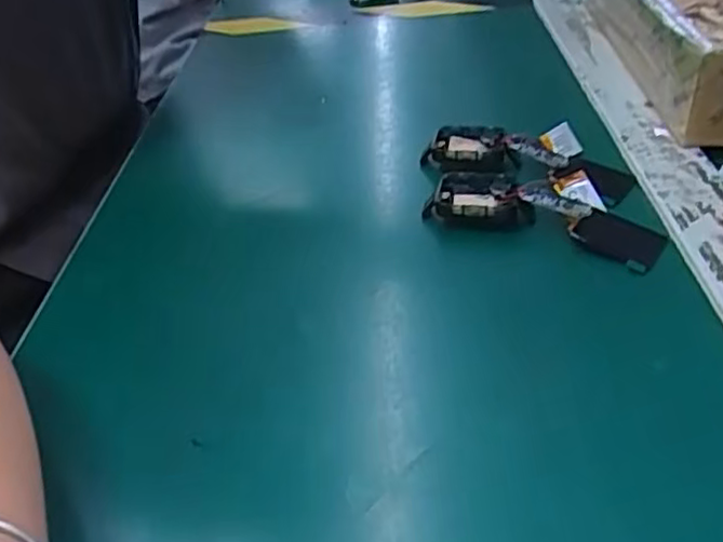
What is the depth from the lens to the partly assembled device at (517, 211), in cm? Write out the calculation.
Opposite edges: (435, 186), (666, 245)
Actual size across the view ≈ 11.6 cm
Size in pixels = √((666 - 435)² + (245 - 186)²) = 238 px
Focal length ≈ 720 px
Depth = focal length · actual size / size in pixels = 720 · 11.6 / 238 = 35.1 cm
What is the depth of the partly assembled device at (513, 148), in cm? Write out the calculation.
Opposite edges: (432, 138), (635, 183)
Actual size across the view ≈ 11.4 cm
Size in pixels = √((635 - 432)² + (183 - 138)²) = 208 px
Depth = focal length · actual size / size in pixels = 720 · 11.4 / 208 = 39.5 cm
